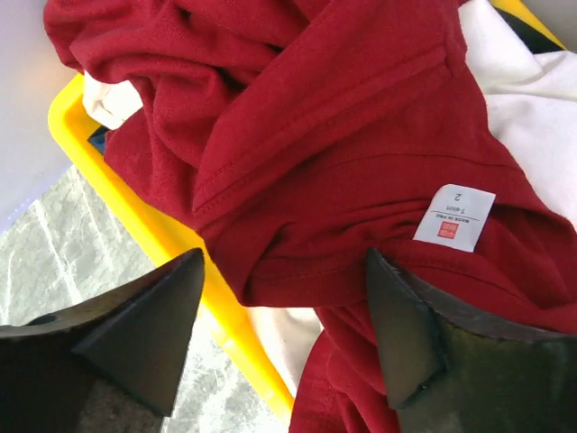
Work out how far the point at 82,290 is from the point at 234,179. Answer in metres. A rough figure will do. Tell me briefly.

As the crow flies, the point at 82,290 to the point at 234,179 is 0.24 metres.

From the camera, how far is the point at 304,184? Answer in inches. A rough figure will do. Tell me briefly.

From the viewpoint of this photo, the point at 304,184 is 5 inches away.

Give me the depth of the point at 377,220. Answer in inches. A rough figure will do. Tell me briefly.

The camera is separated from the point at 377,220 by 5 inches.

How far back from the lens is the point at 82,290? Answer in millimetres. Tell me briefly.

The distance between the lens and the point at 82,290 is 291 millimetres.

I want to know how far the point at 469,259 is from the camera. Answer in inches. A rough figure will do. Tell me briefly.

The camera sees the point at 469,259 at a depth of 5 inches.

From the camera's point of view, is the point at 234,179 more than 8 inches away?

No

